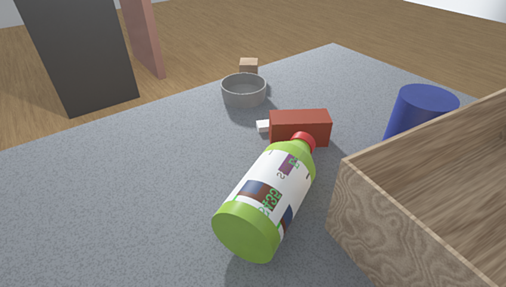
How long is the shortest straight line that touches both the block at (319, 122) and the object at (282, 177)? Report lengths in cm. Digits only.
1.8
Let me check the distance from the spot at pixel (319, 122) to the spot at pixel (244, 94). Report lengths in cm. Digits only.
13.8
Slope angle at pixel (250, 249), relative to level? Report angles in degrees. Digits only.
90
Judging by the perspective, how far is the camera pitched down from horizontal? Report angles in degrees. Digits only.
39
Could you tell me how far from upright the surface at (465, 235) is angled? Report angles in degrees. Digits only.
90
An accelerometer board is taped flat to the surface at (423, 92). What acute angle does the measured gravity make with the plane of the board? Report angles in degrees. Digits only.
90
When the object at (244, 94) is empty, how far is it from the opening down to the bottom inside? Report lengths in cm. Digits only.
2.0
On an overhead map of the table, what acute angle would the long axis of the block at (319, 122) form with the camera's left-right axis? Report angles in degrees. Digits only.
3
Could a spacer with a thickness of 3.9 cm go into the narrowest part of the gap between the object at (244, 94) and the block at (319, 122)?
Yes
